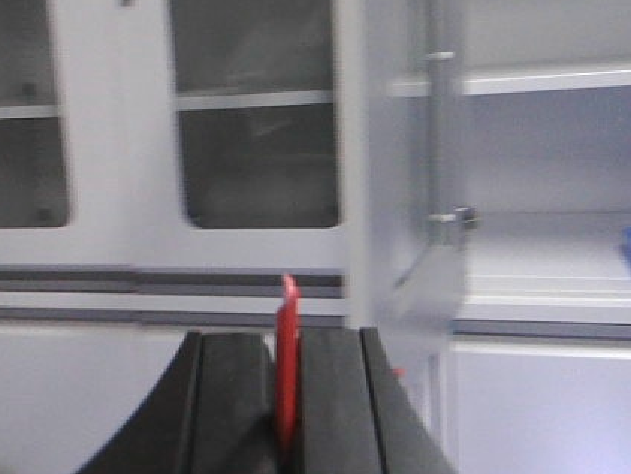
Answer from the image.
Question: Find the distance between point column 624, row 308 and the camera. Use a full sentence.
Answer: In this image, the depth of point column 624, row 308 is roughly 97.8 cm.

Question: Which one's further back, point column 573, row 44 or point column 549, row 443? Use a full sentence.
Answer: Comparing point column 573, row 44 with point column 549, row 443, the object at greater depth is point column 573, row 44.

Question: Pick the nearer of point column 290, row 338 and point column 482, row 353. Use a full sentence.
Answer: Of the two, point column 290, row 338 and point column 482, row 353, the one nearest the camera is point column 290, row 338.

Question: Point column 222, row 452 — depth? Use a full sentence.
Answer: Measured from the camera, point column 222, row 452 is 8.5 cm away.

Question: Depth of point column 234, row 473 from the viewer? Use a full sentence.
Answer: Looking through the camera, point column 234, row 473 is about 8.2 cm away.

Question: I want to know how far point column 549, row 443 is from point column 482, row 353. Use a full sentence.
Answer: Going straight from point column 549, row 443 to point column 482, row 353 covers 15.6 cm.

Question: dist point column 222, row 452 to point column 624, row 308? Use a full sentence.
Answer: The actual distance between point column 222, row 452 and point column 624, row 308 is close to 98.2 cm.

